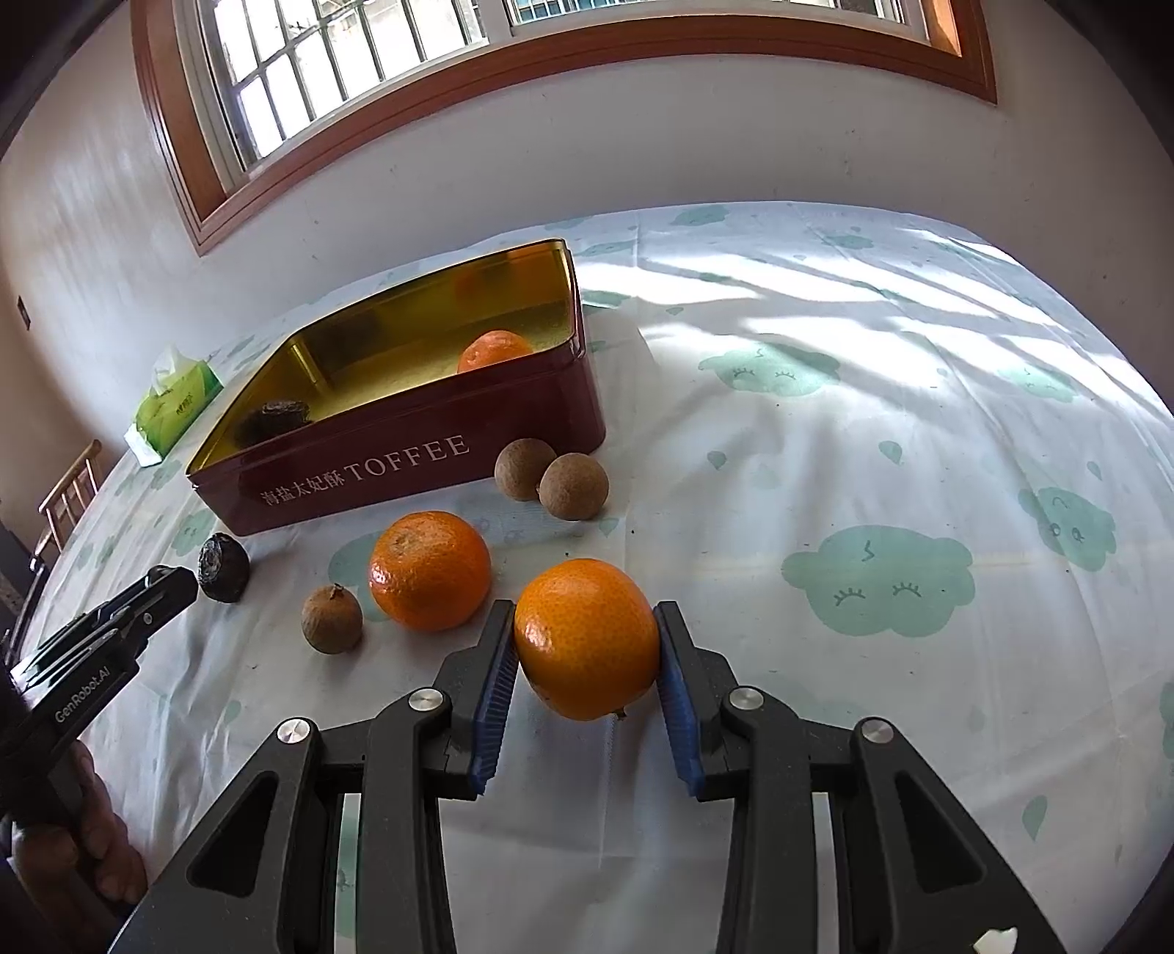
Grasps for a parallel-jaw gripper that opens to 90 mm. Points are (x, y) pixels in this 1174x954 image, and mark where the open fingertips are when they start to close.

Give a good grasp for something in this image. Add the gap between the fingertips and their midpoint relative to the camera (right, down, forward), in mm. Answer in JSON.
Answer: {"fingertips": [[375, 646], [511, 528]], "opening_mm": 64, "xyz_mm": [-49, 30, 148]}

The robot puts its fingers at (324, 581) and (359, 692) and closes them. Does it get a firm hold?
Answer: Yes

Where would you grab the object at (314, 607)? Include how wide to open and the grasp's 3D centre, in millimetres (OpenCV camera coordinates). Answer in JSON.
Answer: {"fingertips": [[336, 576], [355, 690]], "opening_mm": 55, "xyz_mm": [-90, 48, 146]}

